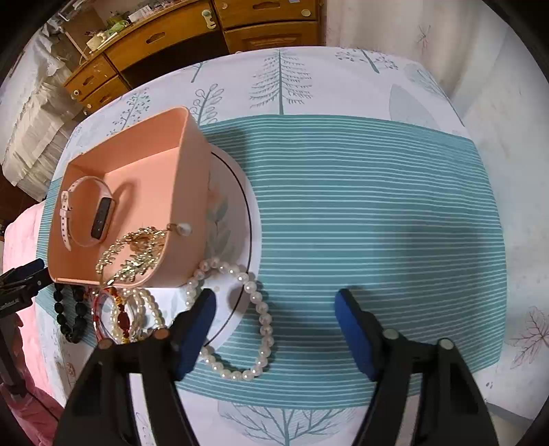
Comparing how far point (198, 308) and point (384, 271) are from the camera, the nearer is point (198, 308).
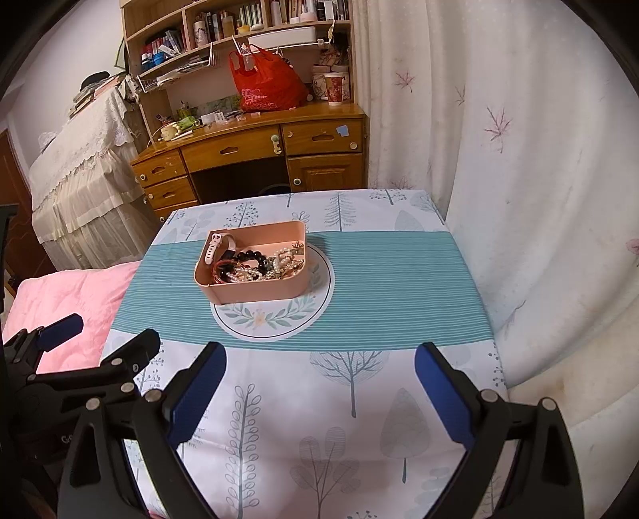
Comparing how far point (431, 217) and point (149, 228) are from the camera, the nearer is point (431, 217).
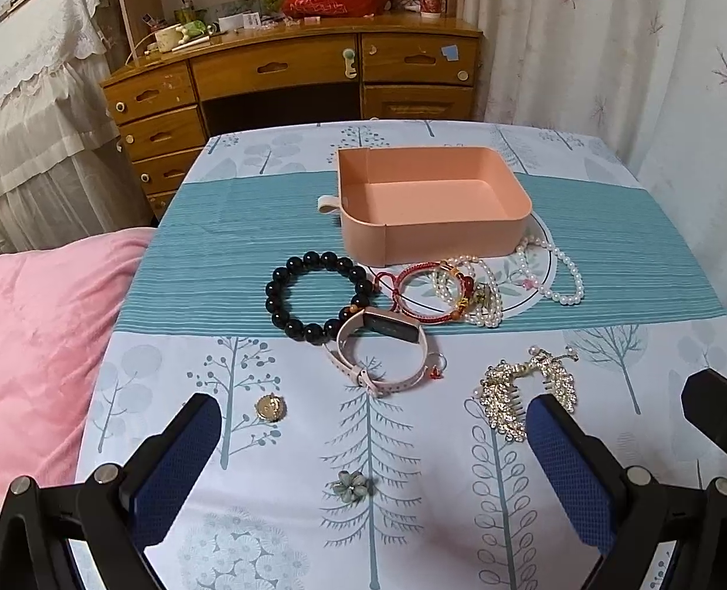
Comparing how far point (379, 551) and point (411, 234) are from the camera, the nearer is point (379, 551).
